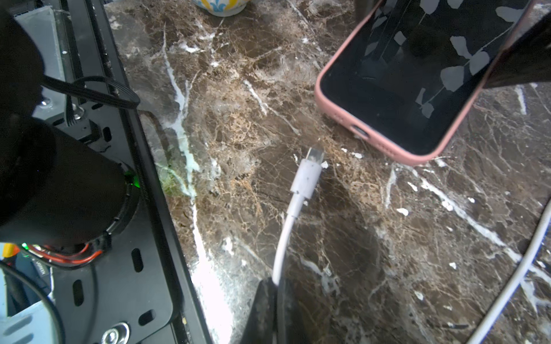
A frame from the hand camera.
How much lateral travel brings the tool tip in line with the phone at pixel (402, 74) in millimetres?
70 millimeters to the right
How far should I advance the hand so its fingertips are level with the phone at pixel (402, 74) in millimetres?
about 55 millimeters
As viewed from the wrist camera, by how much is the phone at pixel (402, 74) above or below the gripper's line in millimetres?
87 millimeters up
